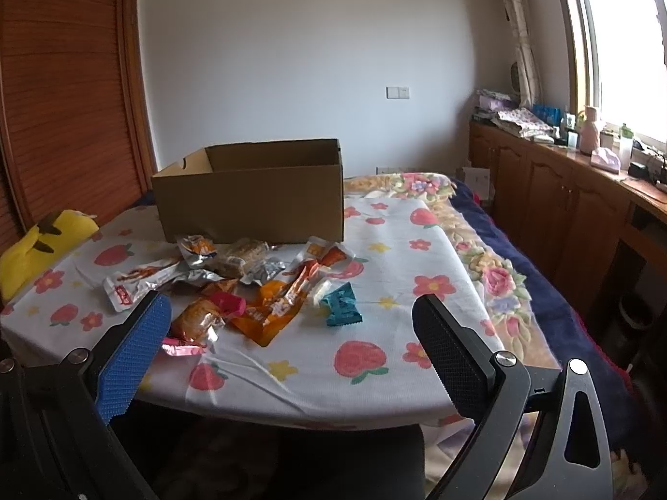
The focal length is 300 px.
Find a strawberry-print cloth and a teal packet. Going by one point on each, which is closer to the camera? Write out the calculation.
Strawberry-print cloth: at (348, 362), depth ≈ 24.5 cm
Teal packet: at (341, 304), depth ≈ 29.6 cm
Comparison: 24.5 < 29.6
Closer: strawberry-print cloth
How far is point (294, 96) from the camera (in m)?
2.048
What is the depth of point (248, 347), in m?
0.272
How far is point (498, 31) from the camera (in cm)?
158.5
